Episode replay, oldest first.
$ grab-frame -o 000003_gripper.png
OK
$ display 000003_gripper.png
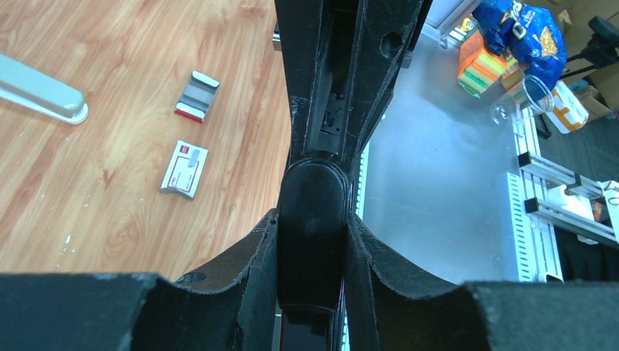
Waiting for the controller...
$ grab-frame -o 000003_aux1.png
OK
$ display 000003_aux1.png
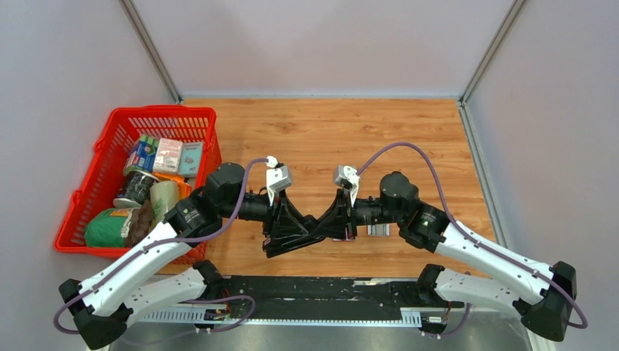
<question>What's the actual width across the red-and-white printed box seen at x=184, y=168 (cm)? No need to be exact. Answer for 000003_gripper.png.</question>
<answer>About 4 cm.</answer>
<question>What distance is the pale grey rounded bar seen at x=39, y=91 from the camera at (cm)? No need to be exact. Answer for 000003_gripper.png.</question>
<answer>About 33 cm.</answer>
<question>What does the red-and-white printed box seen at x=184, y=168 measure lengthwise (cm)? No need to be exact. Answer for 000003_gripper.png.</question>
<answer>About 6 cm.</answer>
